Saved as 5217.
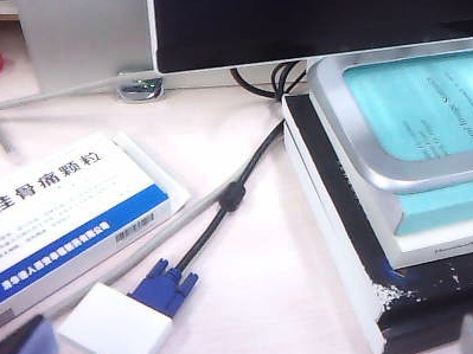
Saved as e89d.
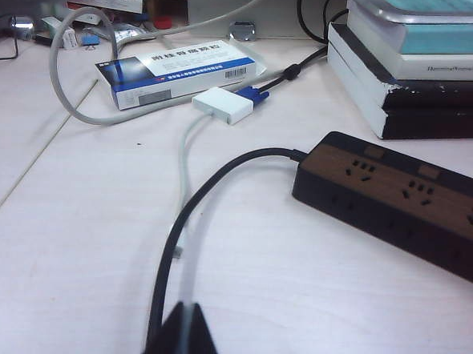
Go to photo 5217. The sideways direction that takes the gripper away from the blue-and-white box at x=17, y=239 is right.
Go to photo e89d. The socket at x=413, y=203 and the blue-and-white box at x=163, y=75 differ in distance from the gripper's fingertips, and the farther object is the blue-and-white box.
